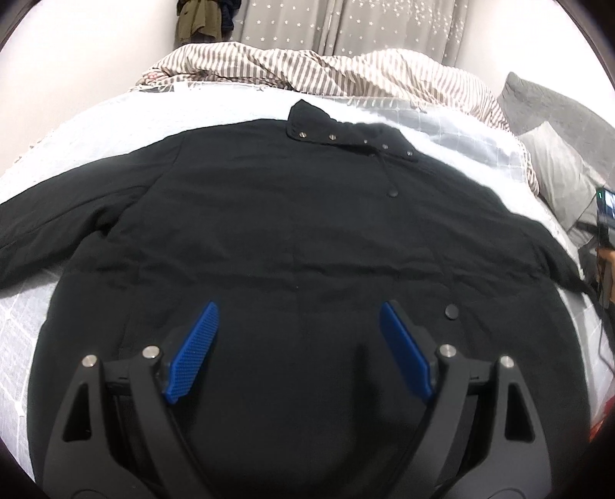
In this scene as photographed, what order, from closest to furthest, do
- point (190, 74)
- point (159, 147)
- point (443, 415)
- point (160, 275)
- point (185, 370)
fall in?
point (443, 415)
point (185, 370)
point (160, 275)
point (159, 147)
point (190, 74)

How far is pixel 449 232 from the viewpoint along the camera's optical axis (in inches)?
9.78

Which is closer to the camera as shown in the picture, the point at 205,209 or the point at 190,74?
the point at 205,209

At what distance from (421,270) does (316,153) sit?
0.23 meters

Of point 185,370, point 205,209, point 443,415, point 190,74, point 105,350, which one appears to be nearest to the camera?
point 443,415

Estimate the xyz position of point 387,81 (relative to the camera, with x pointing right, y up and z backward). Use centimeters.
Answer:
(32.5, 59.7, -66.1)

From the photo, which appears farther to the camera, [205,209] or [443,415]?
[205,209]

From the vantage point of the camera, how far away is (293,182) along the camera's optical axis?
0.26 metres

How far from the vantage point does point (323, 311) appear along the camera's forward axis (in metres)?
0.16

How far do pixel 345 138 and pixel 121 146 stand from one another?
402mm

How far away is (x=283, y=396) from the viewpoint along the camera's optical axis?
117 mm

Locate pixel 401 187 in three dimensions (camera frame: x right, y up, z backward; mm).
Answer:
(144, 81, -300)

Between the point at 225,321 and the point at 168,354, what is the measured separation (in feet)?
0.23

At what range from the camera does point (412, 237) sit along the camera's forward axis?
0.745 feet

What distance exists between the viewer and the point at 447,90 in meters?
0.65

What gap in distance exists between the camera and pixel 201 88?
658 millimetres

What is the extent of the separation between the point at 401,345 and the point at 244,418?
92 millimetres

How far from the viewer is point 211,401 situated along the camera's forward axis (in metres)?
0.11

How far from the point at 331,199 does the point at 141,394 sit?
0.784ft

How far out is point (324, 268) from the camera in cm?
18.2

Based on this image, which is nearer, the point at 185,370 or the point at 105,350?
the point at 185,370

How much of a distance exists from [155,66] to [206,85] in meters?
0.32

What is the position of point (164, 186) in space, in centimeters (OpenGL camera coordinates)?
(-13.6, 6.1, -21.1)
